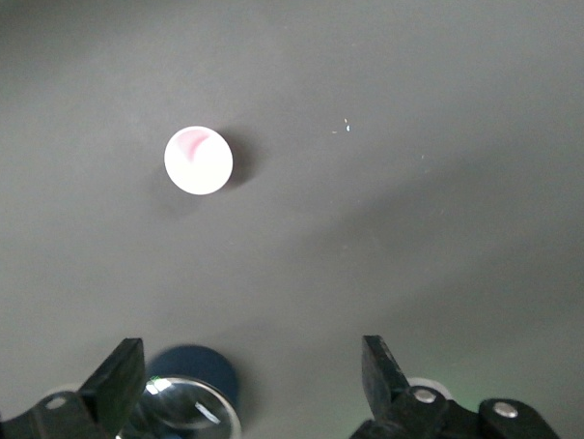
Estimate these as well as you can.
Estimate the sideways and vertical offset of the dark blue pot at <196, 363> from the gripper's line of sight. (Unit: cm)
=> left 10.7 cm; down 17.4 cm
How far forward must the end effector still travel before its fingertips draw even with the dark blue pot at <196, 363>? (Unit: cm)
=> 35.4 cm
